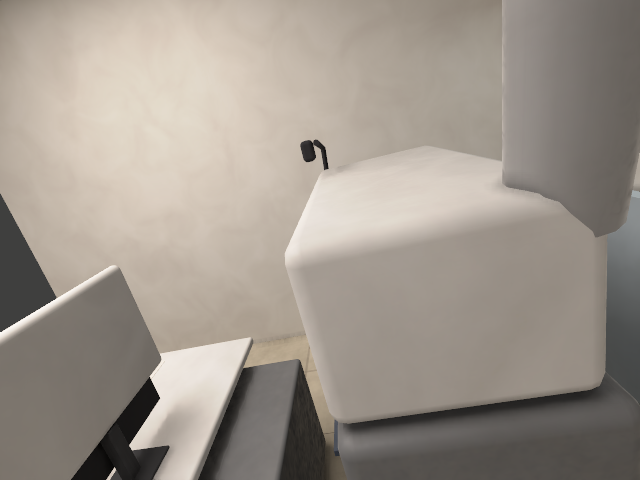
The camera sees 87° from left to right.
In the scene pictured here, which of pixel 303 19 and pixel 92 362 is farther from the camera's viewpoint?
pixel 303 19

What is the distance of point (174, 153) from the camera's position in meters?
2.703

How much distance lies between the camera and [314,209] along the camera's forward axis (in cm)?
96.1

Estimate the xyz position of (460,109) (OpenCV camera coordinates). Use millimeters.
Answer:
(1037, -964, 2475)

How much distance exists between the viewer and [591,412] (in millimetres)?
736

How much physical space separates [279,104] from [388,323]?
2.230m

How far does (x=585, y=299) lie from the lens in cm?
67.3

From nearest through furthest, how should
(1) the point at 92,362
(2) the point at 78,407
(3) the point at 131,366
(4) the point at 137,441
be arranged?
(2) the point at 78,407, (1) the point at 92,362, (3) the point at 131,366, (4) the point at 137,441

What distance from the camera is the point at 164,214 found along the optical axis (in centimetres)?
287.5

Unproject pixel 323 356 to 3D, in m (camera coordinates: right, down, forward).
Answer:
(0.008, 0.263, 0.758)

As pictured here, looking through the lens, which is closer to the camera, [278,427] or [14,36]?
[278,427]

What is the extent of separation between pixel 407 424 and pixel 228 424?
1019 millimetres

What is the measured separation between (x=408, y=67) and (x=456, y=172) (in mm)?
1798

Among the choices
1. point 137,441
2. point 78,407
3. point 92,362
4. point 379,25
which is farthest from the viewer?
point 379,25

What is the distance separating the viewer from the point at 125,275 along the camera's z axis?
10.129 feet

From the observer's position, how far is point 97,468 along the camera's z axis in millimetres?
1119

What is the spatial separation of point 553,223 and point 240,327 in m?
2.959

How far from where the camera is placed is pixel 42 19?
2448 millimetres

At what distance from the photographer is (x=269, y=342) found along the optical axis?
3203 millimetres

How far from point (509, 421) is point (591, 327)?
27.4 cm

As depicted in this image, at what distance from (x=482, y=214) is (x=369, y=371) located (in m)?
0.417

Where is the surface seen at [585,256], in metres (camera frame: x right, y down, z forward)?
(0.511, 0.032, 0.645)

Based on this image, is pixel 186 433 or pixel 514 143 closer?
pixel 514 143
